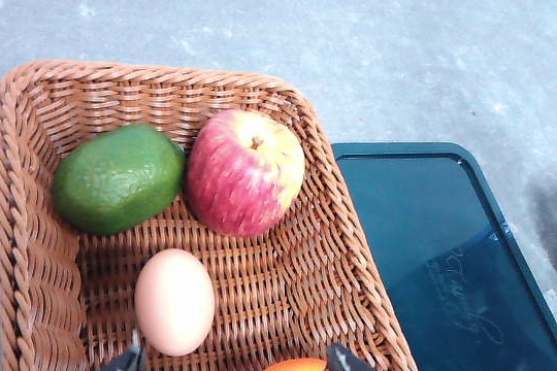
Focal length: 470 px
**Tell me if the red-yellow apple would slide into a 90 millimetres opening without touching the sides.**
Yes

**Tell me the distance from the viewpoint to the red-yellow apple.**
259 millimetres

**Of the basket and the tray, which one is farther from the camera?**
The tray

